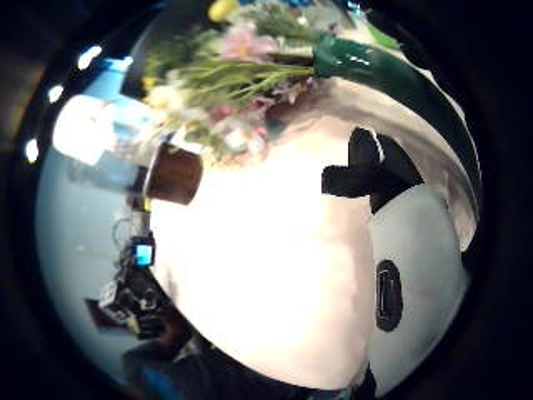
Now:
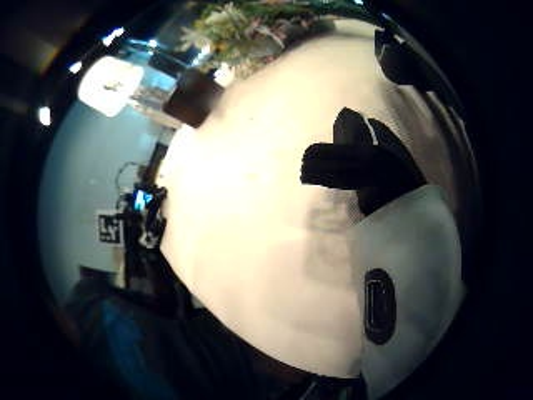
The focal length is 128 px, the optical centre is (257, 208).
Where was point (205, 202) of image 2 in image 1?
[220, 314]
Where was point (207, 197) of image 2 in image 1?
[221, 312]
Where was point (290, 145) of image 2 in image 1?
[279, 329]
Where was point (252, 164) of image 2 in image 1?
[254, 321]
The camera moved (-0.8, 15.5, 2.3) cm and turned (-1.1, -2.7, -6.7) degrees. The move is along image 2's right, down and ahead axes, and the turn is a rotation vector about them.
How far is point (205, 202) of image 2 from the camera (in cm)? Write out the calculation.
In image 1: (220, 314)
Lens distortion: too large to triangulate
Estimated depth ≈ 13.6 cm
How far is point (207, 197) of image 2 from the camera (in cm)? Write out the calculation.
In image 1: (221, 312)
Lens distortion: too large to triangulate
Estimated depth ≈ 13.5 cm
